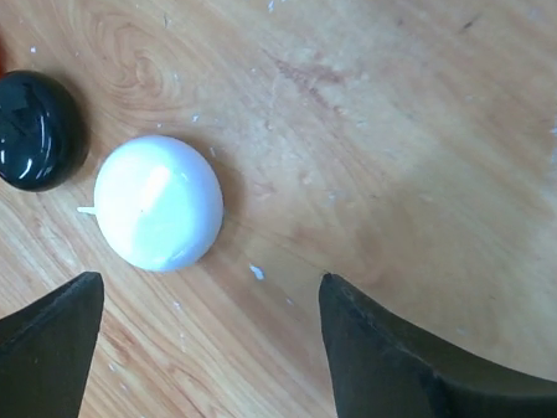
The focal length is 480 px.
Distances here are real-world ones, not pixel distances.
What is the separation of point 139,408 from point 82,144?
0.398 feet

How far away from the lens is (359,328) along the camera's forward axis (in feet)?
0.359

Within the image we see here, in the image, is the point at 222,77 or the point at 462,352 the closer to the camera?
the point at 462,352

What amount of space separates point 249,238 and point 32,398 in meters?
0.096

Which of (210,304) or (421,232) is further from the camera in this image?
(210,304)

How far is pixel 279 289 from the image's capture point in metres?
0.175

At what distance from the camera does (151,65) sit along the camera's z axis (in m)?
0.177

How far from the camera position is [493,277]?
5.86 inches

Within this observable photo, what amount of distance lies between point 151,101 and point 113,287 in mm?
83

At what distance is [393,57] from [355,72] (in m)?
0.012

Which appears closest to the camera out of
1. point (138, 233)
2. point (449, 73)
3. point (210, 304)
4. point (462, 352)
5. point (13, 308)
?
point (462, 352)

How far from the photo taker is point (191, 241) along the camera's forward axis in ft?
0.535

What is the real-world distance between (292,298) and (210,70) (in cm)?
8.6

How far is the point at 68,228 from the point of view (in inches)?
8.20

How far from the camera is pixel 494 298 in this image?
0.150 m

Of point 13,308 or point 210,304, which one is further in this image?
point 13,308

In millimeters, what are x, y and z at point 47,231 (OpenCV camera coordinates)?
(-107, 10, 214)

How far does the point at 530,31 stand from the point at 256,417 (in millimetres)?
160

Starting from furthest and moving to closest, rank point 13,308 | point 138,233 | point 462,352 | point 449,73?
point 13,308
point 138,233
point 449,73
point 462,352

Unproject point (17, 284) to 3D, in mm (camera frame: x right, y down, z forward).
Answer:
(-130, 38, 229)

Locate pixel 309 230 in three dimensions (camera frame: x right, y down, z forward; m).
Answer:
(0.010, 0.007, 0.167)

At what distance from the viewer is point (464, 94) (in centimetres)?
14.3

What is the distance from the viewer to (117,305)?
20.6cm
